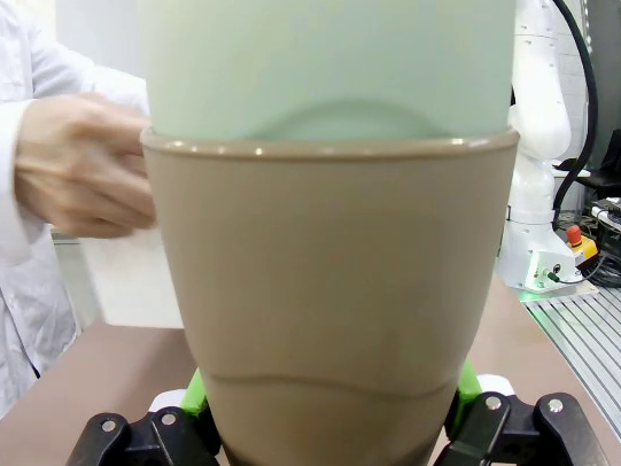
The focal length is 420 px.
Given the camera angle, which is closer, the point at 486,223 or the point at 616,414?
the point at 486,223

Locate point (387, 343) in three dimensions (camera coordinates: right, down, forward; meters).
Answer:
(0.014, 0.020, 0.071)

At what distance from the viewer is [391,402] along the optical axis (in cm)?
7.9

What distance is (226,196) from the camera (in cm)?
6.1

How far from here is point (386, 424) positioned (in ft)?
0.27

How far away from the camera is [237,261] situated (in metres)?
0.07

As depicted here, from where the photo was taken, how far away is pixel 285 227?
61 millimetres

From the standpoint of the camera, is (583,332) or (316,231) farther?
(583,332)

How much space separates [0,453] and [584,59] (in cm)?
106.6

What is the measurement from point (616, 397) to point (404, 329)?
652 millimetres

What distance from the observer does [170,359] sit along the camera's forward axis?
0.45 meters

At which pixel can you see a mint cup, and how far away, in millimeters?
(324, 33), 52 millimeters

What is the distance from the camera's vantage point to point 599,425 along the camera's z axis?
0.29 m

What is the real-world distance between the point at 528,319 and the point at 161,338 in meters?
0.47

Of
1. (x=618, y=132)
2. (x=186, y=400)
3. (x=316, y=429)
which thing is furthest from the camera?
(x=618, y=132)

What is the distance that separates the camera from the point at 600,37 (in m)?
3.19

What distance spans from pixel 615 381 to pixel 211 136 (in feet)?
2.37

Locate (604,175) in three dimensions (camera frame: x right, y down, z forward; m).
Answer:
(2.105, -0.396, 2.442)
